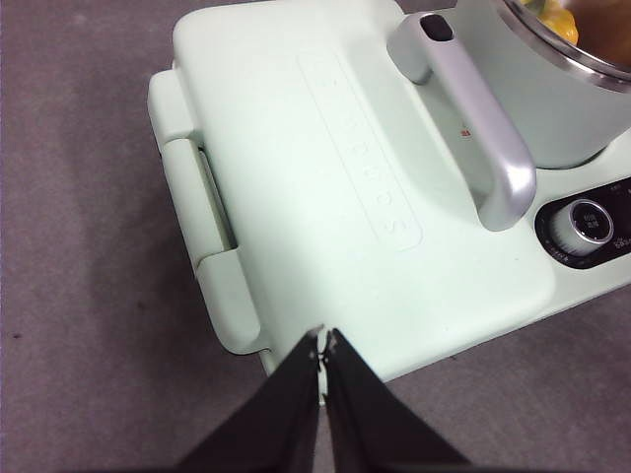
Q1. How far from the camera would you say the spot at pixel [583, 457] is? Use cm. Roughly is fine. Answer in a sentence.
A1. The spot at pixel [583, 457] sits 30 cm from the camera.

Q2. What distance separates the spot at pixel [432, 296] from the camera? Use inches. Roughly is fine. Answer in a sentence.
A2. The spot at pixel [432, 296] sits 9 in from the camera.

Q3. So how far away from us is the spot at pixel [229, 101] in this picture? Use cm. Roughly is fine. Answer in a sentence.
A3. The estimated depth of the spot at pixel [229, 101] from the camera is 27 cm.

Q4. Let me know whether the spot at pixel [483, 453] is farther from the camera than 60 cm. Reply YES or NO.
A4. NO

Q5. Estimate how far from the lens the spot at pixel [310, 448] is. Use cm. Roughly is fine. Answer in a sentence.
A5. Looking through the camera, the spot at pixel [310, 448] is about 10 cm away.

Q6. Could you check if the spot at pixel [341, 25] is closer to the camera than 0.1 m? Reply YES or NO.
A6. NO

